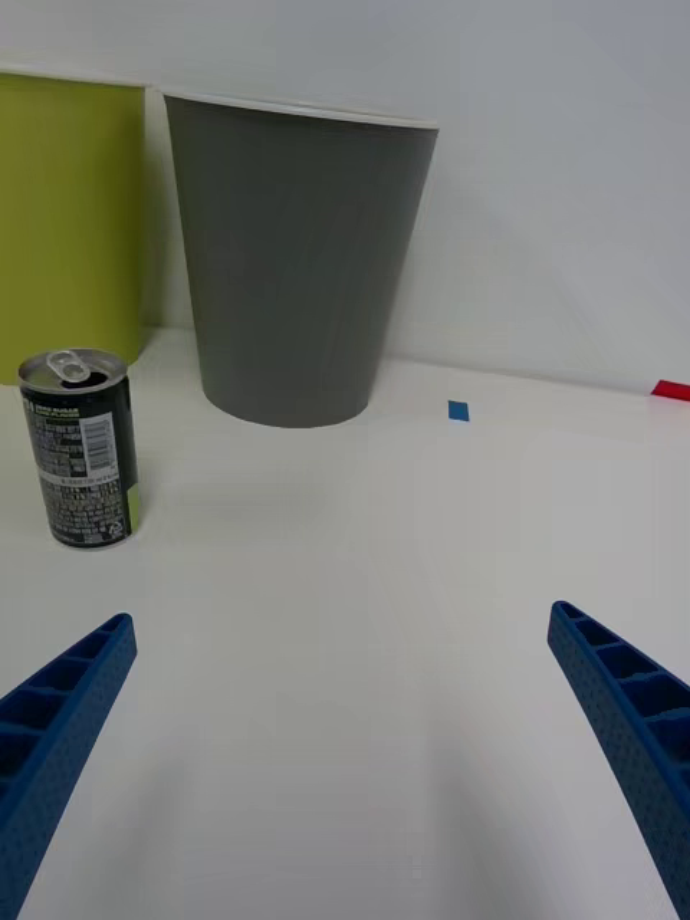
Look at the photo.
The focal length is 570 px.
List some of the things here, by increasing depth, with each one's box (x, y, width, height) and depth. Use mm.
black soda can: [19, 349, 120, 199]; 274 mm
gray trash bin: [165, 95, 272, 332]; 369 mm
yellow-green trash bin: [0, 73, 144, 309]; 391 mm
blue tape piece: [448, 401, 22, 22]; 531 mm

